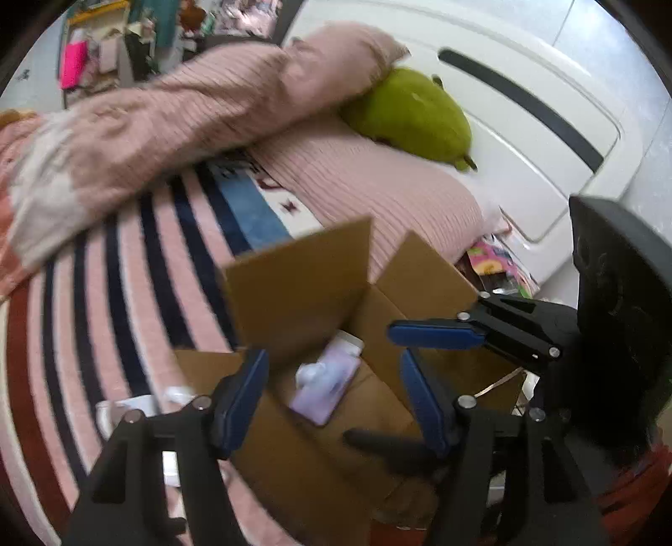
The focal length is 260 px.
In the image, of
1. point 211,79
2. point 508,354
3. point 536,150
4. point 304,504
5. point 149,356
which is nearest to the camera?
point 304,504

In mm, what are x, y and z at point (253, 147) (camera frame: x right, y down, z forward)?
(-179, -300, 492)

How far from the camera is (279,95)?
0.383 meters

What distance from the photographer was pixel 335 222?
0.416 meters

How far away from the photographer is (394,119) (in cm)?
48.1

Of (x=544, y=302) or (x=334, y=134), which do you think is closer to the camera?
(x=544, y=302)

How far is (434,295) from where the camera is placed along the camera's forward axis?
205mm

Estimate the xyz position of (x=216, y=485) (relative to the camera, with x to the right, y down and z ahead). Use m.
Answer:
(-0.029, 0.050, 0.044)

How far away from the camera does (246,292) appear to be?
0.158 meters

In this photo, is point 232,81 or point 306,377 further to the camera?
point 232,81

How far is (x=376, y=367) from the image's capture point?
0.292 metres

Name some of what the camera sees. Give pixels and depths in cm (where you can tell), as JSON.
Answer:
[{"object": "green plush toy", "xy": [412, 114], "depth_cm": 46.0}, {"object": "white cap", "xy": [308, 374], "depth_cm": 25.3}, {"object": "bedspread", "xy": [105, 294]}, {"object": "open cardboard box", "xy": [303, 286], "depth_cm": 19.4}, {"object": "white headboard", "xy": [546, 126]}]

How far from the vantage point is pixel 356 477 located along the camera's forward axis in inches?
8.68

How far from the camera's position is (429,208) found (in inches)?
15.57

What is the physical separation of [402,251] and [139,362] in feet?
1.007

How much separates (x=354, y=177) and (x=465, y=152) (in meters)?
0.313

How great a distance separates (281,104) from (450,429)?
20.72 inches

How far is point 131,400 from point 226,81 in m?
0.466
